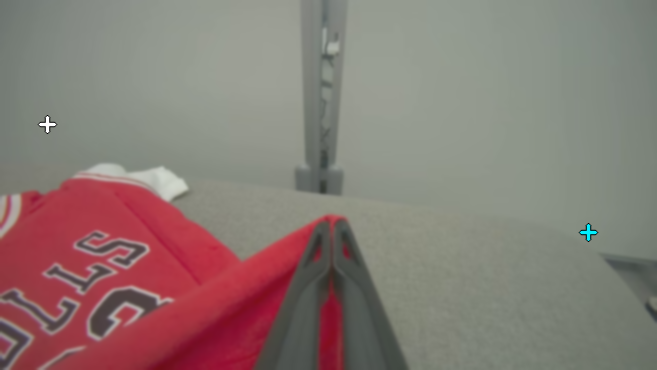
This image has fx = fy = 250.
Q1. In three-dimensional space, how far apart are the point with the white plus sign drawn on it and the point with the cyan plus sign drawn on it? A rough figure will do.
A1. about 1311 mm

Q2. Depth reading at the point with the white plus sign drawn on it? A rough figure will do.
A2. about 589 mm

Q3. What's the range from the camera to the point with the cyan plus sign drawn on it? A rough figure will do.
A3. about 548 mm

